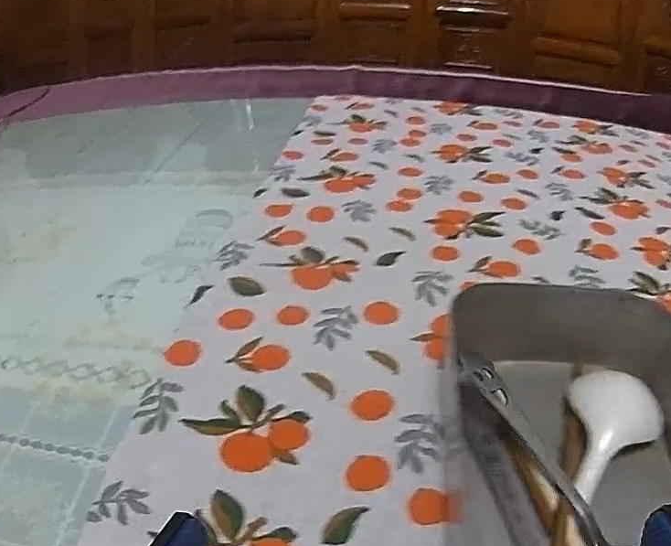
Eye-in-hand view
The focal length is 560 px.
Where in the image do you see the white ceramic spoon, and how far from the camera (in centimetres)? Format: JSON
=> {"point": [602, 429], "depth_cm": 24}
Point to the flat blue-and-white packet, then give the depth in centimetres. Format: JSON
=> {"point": null, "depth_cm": null}
